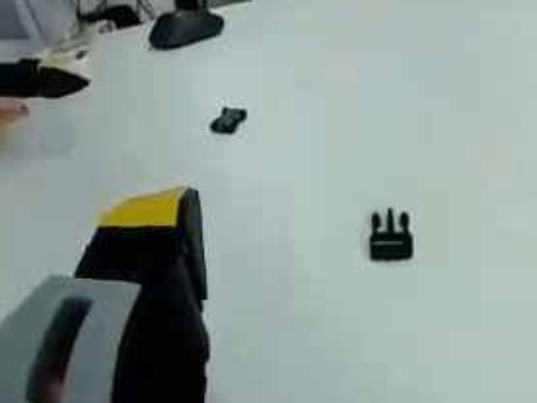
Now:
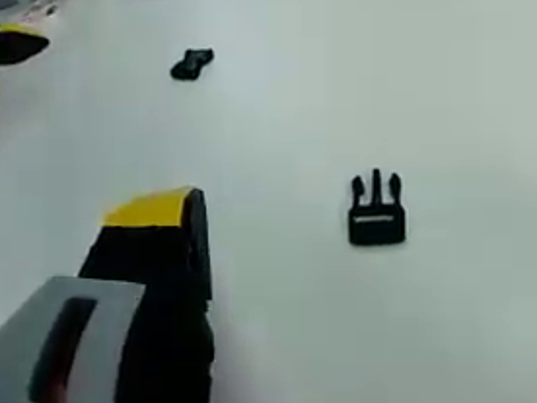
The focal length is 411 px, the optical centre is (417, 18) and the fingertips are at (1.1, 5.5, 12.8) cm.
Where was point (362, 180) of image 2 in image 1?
[379, 215]
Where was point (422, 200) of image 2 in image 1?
[432, 232]
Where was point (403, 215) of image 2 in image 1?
[411, 241]
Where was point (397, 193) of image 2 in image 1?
[406, 225]
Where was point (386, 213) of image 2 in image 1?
[398, 239]
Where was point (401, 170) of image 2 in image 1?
[410, 209]
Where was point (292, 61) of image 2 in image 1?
[315, 123]
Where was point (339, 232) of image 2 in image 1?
[359, 255]
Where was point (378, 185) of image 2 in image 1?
[391, 220]
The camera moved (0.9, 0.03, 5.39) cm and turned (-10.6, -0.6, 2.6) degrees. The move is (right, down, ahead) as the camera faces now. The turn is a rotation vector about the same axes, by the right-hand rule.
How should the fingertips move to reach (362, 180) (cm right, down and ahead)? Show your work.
Match in image 1: (379, 215)
Lens distortion: too large to triangulate
Estimated depth ≈ 15.5 cm
Right of the camera ≈ -2.2 cm
Down from the camera ≈ 6.5 cm
From the fingertips = (right, down, depth) − fingertips = (-2.2, 6.5, 15.5) − (1.1, 5.5, 12.8) = (-3.3, 1.0, 2.7) cm
Would closing now pinch that exact spot? no
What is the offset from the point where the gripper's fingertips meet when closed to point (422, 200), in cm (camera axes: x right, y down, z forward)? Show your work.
Match in image 1: (432, 232)
Lens distortion: too large to triangulate
Estimated depth ≈ 15.2 cm
Right of the camera ≈ 0.2 cm
Down from the camera ≈ 7.2 cm
From the fingertips = (right, down, depth) − fingertips = (0.2, 7.2, 15.2) − (1.1, 5.5, 12.8) = (-0.9, 1.7, 2.4) cm
Would closing now pinch that exact spot? no
